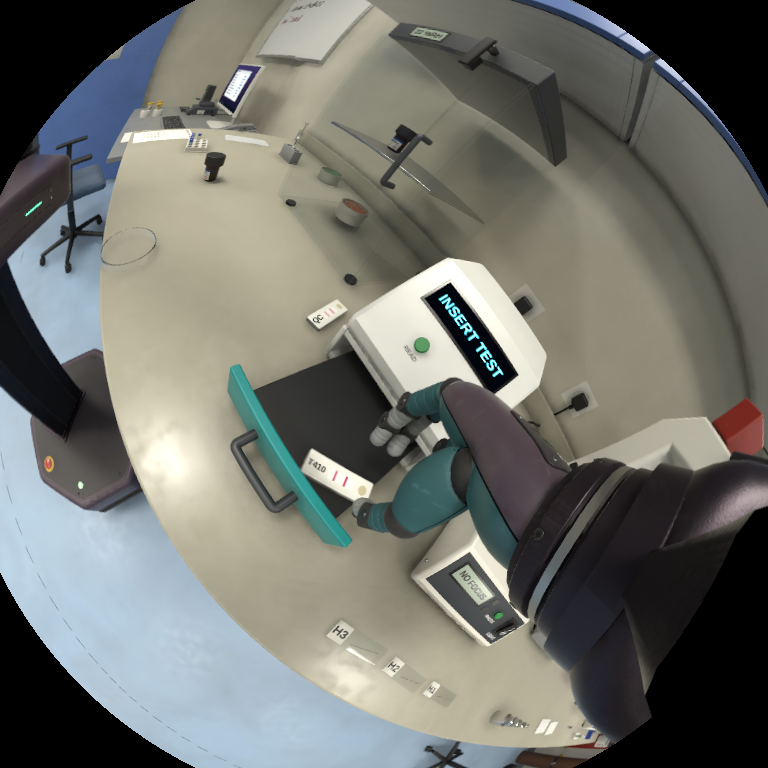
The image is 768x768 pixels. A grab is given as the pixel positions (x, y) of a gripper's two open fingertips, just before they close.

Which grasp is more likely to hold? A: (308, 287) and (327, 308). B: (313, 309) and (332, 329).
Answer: B

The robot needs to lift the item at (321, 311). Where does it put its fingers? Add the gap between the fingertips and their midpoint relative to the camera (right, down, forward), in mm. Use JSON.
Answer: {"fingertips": [[316, 305], [338, 327]], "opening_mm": 46, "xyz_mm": [-80, -95, 347]}

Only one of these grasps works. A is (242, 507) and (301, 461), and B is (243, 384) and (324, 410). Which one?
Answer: A

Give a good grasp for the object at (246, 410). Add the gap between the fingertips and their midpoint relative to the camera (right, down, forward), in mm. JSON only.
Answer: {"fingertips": [[219, 456], [312, 483]], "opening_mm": 84, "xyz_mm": [-97, 73, 191]}

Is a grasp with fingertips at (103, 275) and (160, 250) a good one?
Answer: Yes

